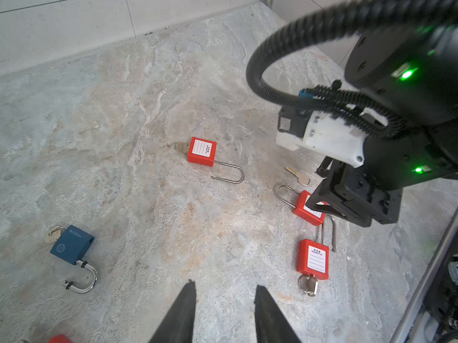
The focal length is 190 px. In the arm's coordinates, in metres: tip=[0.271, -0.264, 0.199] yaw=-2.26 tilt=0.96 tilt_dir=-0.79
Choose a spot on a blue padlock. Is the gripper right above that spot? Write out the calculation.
Blue padlock: pixel (72, 243)
Where the gripper would land: (201, 291)
Gap right in the image ≈ -0.171 m
Gap up in the image ≈ 0.053 m
Image right, in the arm's axes = (cos(yaw), sin(yaw)) = (cos(-2.26), sin(-2.26)) = (-0.636, -0.772)
Image up, in the arm's axes = (-sin(yaw), cos(yaw)) = (0.772, -0.636)
Move = gap right × image right + gap up × image up = -0.171 × (-0.636, -0.772) + 0.053 × (0.772, -0.636) = (0.150, 0.098) m
Target = tip + move = (0.271, -0.264) + (0.150, 0.098) = (0.421, -0.166) m
Length of the move = √(0.150² + 0.098²) = 0.179 m
Lined up (within 0.02 m)? 0.179 ≥ 0.02, so no
